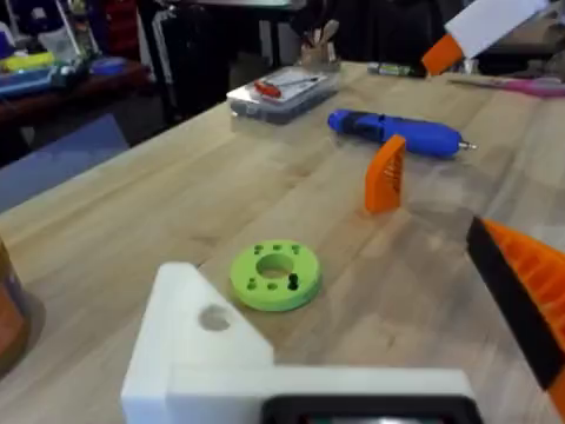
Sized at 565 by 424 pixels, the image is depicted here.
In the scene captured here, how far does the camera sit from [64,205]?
586 millimetres

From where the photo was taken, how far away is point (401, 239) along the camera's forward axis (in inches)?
18.66

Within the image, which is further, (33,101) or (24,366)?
(33,101)

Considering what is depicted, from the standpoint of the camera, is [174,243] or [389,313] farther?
[174,243]

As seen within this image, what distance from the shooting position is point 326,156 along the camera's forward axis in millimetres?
650

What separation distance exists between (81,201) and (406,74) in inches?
27.35

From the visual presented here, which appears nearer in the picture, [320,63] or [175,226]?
[175,226]

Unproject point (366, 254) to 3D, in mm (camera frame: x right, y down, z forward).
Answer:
(89, 46, 457)

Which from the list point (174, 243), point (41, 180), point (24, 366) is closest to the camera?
point (24, 366)

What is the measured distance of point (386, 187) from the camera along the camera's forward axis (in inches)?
19.88

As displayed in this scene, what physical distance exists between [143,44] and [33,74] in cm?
244.8

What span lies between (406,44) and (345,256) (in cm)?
132.8

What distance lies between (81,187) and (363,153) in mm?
421

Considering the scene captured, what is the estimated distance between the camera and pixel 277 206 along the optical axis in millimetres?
546

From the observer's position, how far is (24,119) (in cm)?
131.6

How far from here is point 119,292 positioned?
43.3 centimetres

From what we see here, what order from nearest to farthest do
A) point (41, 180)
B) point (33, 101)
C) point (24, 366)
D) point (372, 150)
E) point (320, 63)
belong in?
point (24, 366) < point (372, 150) < point (320, 63) < point (33, 101) < point (41, 180)

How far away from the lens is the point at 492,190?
1.785 feet

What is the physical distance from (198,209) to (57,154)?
1210 mm

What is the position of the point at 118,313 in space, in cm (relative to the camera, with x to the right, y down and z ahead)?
(-15.9, 9.9, 40.9)

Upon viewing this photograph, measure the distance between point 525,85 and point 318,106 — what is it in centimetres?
37.9

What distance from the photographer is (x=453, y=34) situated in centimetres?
34.5

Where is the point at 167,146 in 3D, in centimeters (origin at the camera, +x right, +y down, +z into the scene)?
(-19.4, -11.0, 71.9)
